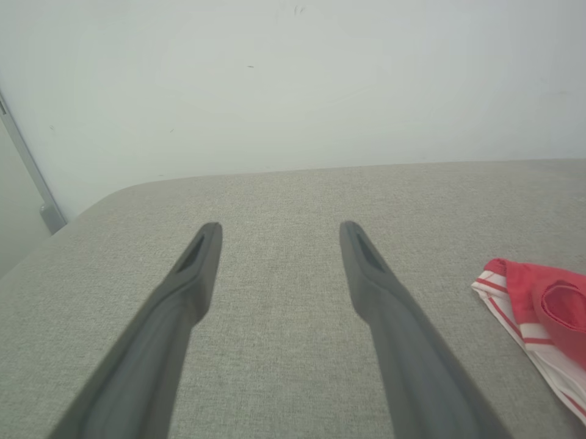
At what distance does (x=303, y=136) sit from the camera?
2.279 feet

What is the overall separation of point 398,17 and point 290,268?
0.553 meters

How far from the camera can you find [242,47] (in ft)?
1.984

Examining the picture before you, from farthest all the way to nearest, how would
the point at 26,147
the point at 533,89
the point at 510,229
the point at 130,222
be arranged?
the point at 26,147, the point at 533,89, the point at 130,222, the point at 510,229

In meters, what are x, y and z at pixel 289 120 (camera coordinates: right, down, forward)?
(-0.009, -0.227, 0.677)

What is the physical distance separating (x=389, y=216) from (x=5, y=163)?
2.943 ft

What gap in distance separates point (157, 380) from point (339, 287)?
0.728 ft

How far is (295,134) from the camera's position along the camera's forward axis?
693 millimetres

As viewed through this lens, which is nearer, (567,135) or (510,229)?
(510,229)

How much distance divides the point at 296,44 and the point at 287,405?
623 mm

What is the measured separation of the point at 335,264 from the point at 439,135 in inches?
21.05

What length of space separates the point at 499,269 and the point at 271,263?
19.7 centimetres

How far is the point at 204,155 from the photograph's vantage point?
2.416ft

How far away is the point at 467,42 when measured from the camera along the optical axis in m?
0.574

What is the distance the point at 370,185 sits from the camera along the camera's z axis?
1.433ft

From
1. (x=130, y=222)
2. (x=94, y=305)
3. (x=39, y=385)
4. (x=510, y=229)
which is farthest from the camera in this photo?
(x=130, y=222)

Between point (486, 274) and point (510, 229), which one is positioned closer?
point (486, 274)

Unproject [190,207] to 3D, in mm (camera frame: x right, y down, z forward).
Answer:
(-147, -17, 428)

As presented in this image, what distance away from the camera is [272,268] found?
298 millimetres

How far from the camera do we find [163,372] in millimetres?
65

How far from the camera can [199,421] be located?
19.5cm

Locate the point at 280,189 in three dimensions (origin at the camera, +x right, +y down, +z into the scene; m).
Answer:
(-0.019, -0.045, 0.452)
